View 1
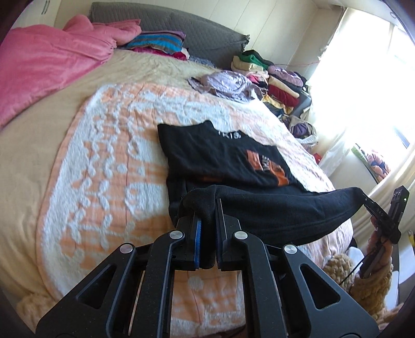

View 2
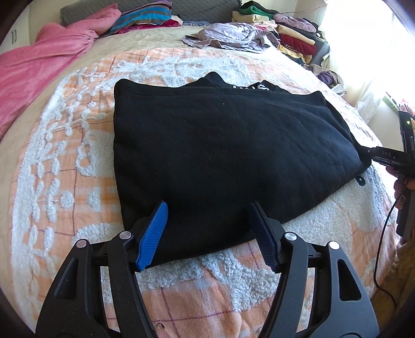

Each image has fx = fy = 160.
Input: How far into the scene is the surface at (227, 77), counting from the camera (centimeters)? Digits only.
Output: 31.6
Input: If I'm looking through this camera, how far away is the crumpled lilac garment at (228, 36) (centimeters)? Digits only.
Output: 54.8
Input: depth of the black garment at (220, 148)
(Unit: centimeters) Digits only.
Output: 14.6
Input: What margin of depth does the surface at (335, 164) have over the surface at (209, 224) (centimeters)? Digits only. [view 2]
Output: 4.9
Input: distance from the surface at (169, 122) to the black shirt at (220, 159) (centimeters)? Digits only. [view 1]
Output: 18.7
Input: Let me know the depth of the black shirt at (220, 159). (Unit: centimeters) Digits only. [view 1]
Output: 36.0
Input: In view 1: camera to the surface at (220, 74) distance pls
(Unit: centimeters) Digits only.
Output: 86.2
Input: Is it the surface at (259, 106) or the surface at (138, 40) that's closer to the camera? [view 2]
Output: surface at (259, 106)
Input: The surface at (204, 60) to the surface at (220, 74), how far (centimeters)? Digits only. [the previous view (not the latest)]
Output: 109.4
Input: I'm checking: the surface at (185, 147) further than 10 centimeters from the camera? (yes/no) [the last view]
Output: Yes.
